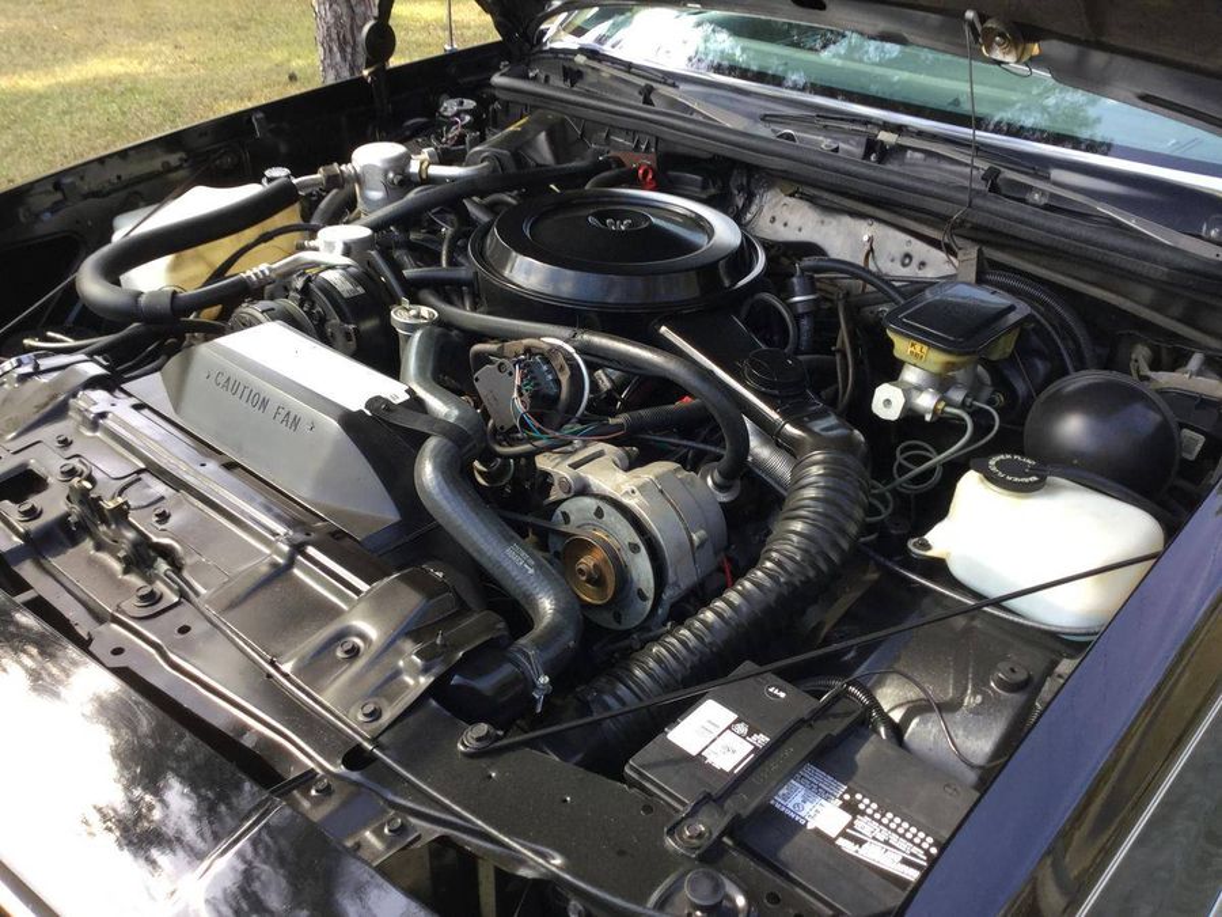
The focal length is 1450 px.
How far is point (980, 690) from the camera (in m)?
1.437
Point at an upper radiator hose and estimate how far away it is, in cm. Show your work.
Location: (489, 546)
Endpoints: (413, 334), (541, 698)
Size in the image = √((541 - 413)² + (698 - 334)²) = 386 px
Actual size ≈ 40.6 cm
Distance from the camera = focal length × actual size / size in the image = 1450 × 40.6 / 386 = 152.5 cm
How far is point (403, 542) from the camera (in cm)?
161.5
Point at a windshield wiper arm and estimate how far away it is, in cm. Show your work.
Location: (656, 86)
Endpoints: (550, 48), (754, 127)
Size in the image = √((754 - 550)² + (127 - 48)²) = 219 px
Actual size ≈ 34.2 cm
Distance from the camera = focal length × actual size / size in the image = 1450 × 34.2 / 219 = 226.4 cm
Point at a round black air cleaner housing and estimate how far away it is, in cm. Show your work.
Location: (614, 256)
Endpoints: (470, 250), (763, 256)
Size in the image = √((763 - 470)² + (256 - 250)²) = 293 px
Actual size ≈ 36.7 cm
Distance from the camera = focal length × actual size / size in the image = 1450 × 36.7 / 293 = 181.6 cm
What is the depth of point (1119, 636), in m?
1.248
